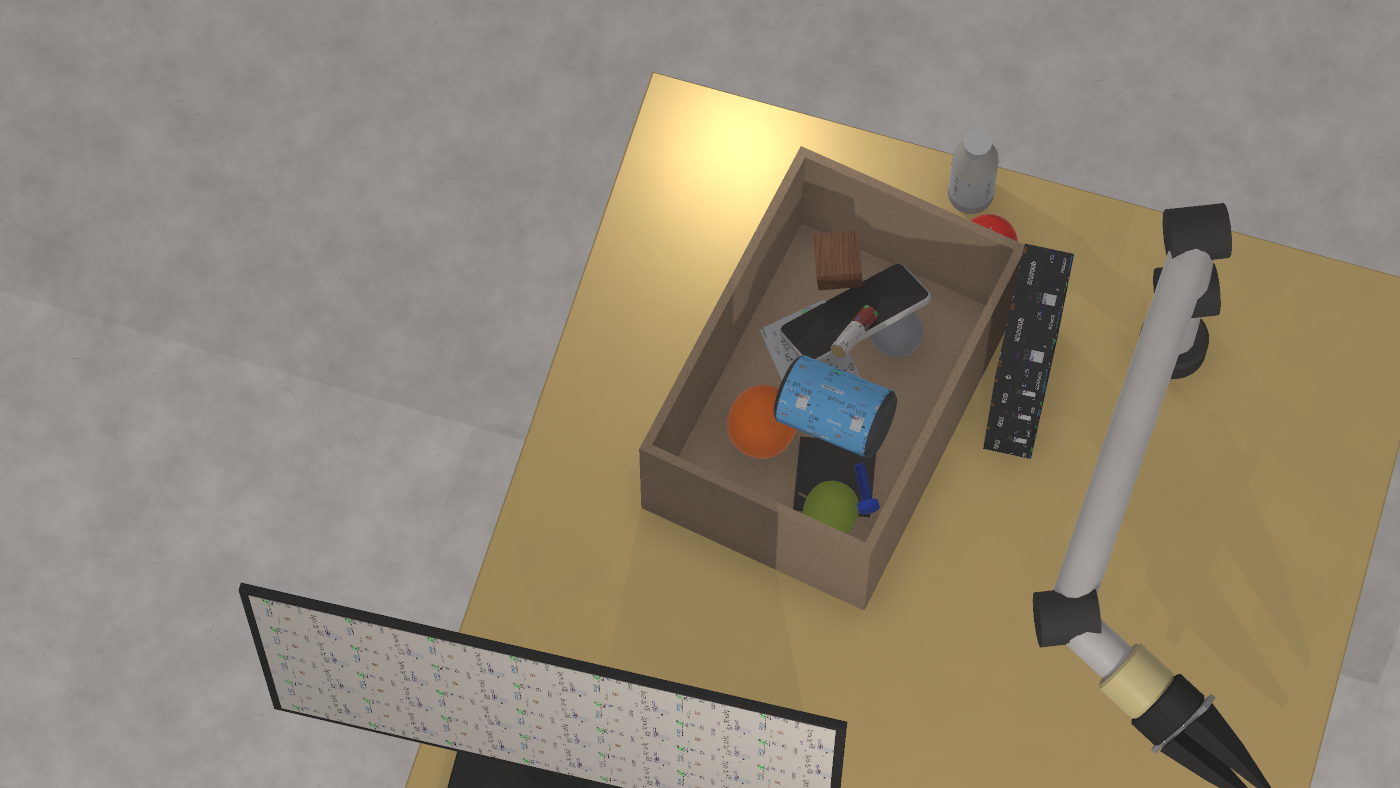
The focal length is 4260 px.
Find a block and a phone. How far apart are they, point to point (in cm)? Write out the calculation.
Block: at (838, 260), depth ~ 445.3 cm
Phone: at (838, 311), depth ~ 447.4 cm
Offset in the image plane ~ 5.3 cm
Depth offset = 447.4 - 445.3 = 2.1 cm
Distance = sqrt(offset in the image plane**2 + depth offset**2) = sqrt(5.3**2 + 2.1**2) = 5.7 cm
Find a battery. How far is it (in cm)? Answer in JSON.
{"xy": [854, 331], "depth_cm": 441.8}
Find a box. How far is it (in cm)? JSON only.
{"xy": [1027, 350], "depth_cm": 433.6}
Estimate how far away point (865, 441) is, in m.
4.356
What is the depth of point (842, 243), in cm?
445.8
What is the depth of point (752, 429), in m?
4.446
